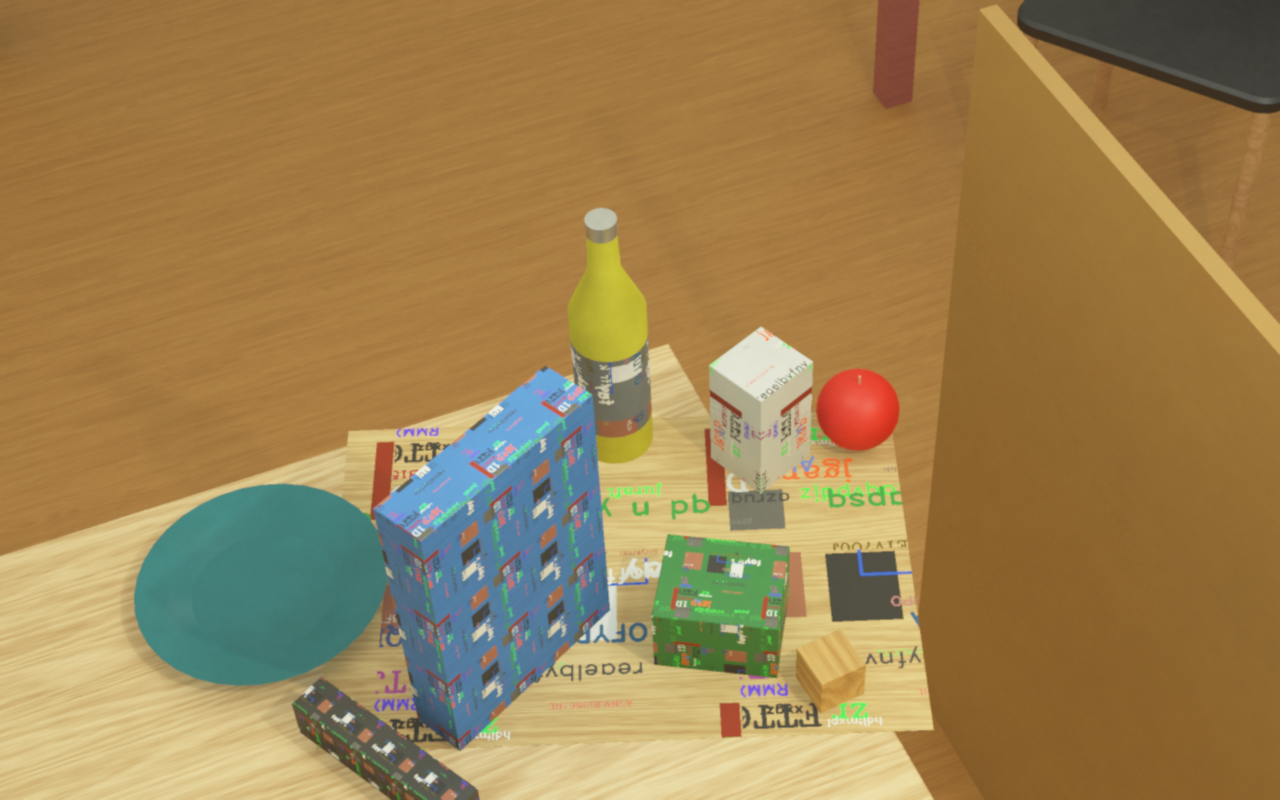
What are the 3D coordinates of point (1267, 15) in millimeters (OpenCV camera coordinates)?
(967, -592, 3148)

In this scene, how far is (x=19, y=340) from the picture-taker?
134.99 inches

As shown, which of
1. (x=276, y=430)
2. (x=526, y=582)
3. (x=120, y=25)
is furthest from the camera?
(x=120, y=25)

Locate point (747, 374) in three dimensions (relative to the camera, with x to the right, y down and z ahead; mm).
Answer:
(103, -25, 1967)

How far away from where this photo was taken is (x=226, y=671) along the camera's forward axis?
1904mm

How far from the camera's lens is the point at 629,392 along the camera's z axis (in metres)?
2.01

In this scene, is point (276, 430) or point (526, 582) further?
point (276, 430)

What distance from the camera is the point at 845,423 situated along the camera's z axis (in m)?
2.03

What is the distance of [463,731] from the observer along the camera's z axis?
6.030 ft

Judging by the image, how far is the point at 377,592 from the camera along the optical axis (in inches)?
76.99

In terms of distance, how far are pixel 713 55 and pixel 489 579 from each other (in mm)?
2294

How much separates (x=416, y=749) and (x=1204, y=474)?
0.77 m

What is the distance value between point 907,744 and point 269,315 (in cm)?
132.6

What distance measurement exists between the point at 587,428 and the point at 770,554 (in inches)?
9.83

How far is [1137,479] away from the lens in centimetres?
202.9

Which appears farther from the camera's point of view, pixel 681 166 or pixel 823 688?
pixel 681 166

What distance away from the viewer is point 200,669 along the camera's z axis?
1905 millimetres
